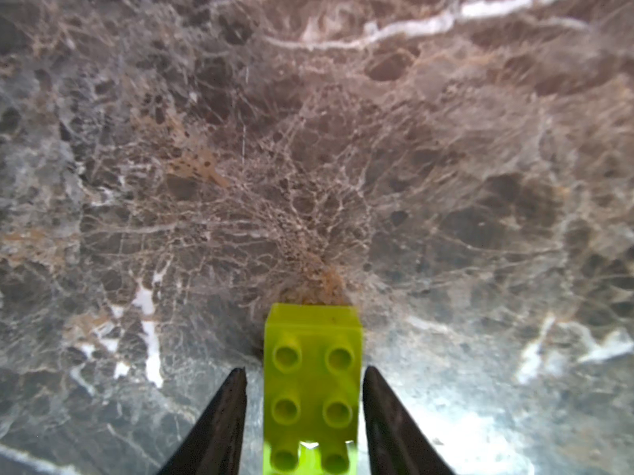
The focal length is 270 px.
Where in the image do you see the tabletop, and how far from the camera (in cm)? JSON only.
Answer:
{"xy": [217, 164], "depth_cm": 9.8}

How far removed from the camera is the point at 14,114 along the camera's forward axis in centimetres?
9.4

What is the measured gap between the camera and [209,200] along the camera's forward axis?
0.100 metres

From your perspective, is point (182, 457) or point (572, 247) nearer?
point (182, 457)

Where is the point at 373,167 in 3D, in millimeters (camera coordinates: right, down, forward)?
(20, -25, 100)

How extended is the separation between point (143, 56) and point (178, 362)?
4.38 inches

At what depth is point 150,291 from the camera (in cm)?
10.3

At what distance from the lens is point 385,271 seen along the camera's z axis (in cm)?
10.4

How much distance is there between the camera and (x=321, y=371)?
83 mm

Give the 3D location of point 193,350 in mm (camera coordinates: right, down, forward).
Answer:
(-50, 42, 106)

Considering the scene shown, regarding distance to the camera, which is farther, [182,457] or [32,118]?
[32,118]

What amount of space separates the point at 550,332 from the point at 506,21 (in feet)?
0.352

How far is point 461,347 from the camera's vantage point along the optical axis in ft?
0.354

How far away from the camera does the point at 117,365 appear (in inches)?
4.17

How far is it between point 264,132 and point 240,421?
3.61 inches

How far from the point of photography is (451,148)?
0.100m

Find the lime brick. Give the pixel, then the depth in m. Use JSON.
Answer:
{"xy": [312, 391], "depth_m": 0.083}

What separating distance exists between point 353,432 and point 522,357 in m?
0.073

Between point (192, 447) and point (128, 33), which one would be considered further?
point (128, 33)
